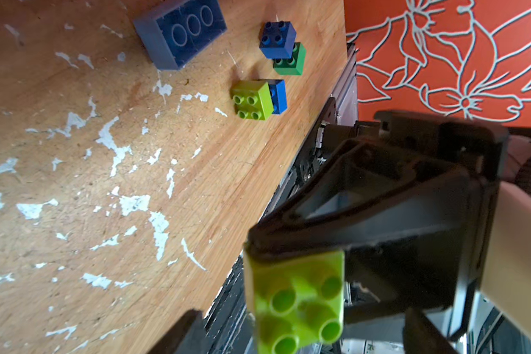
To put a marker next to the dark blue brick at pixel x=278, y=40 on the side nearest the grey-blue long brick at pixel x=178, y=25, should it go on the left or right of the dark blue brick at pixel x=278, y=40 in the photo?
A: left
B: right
A
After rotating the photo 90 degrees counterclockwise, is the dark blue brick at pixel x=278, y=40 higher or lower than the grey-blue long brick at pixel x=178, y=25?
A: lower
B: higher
B
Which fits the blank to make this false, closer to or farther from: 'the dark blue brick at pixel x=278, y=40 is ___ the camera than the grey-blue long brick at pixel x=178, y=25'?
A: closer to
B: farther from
A
